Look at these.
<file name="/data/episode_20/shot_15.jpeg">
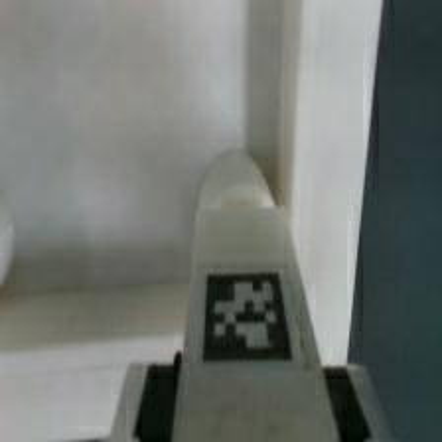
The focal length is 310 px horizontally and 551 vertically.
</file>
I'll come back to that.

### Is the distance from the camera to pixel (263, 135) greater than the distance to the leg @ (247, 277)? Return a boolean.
true

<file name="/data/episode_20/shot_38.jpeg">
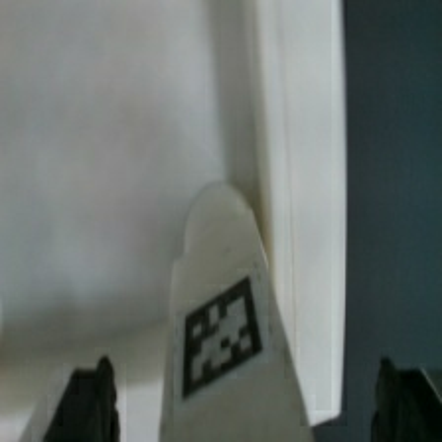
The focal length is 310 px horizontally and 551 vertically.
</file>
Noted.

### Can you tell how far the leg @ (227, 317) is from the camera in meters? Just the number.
0.086

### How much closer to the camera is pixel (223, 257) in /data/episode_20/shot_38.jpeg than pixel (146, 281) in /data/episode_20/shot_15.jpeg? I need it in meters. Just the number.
0.045

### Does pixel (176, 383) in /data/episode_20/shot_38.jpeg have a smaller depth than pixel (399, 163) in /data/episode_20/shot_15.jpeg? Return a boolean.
true

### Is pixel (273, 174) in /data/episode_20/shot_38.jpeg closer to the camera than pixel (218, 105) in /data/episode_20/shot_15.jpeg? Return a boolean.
true

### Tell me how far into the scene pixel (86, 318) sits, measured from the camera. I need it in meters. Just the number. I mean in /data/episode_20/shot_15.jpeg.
0.133

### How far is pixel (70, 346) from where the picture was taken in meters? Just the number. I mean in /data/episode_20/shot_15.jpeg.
0.124

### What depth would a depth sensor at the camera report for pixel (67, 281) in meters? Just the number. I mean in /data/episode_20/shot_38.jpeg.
0.139

